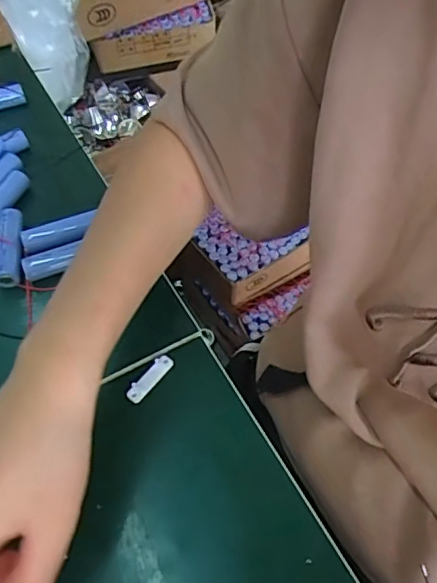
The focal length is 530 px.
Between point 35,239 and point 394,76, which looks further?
point 35,239

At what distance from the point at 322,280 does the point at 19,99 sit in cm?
37.3

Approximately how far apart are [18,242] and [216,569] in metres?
0.264

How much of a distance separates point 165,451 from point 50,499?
8.9 cm

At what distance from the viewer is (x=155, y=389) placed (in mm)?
350

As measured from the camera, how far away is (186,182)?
33.6 centimetres

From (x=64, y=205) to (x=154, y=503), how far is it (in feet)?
0.947

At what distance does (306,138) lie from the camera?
0.266m

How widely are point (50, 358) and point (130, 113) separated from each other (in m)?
0.738

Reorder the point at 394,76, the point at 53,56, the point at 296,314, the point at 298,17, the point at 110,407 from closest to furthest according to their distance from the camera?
the point at 394,76
the point at 298,17
the point at 110,407
the point at 296,314
the point at 53,56

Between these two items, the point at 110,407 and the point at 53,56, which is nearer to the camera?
the point at 110,407

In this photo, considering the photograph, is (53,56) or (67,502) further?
(53,56)

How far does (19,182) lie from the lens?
0.446m

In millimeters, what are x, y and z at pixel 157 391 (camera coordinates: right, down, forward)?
(-40, 65, 351)

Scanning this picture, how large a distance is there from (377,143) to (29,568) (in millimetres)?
248

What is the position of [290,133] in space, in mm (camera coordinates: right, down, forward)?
(36, -79, 266)

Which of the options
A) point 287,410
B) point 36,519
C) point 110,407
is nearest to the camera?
point 36,519

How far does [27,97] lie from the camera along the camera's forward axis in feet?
1.669

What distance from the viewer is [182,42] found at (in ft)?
3.027

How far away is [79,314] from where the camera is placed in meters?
0.284

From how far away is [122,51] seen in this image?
896 mm

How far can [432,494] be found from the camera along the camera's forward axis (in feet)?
1.040

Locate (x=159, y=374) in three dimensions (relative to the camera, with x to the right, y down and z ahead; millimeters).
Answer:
(-39, 54, 353)
